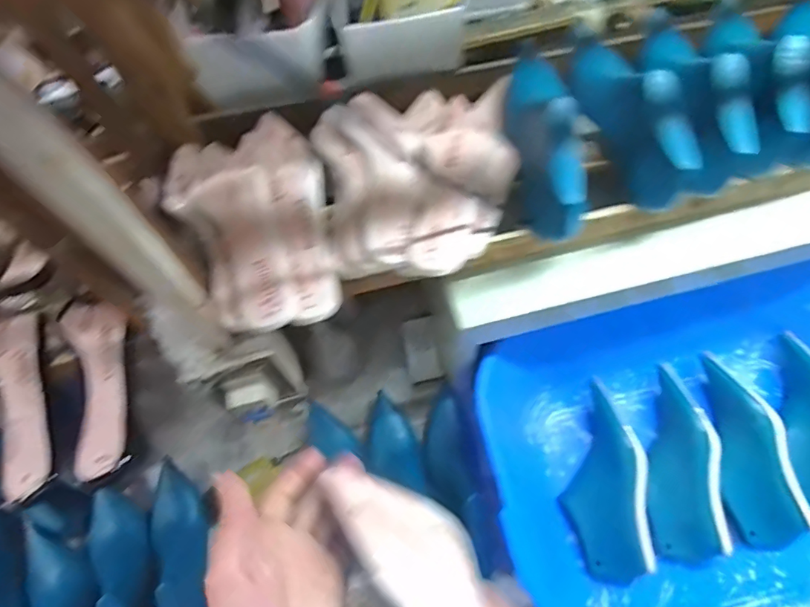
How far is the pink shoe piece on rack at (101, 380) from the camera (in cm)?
45.5
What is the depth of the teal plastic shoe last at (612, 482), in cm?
65.9
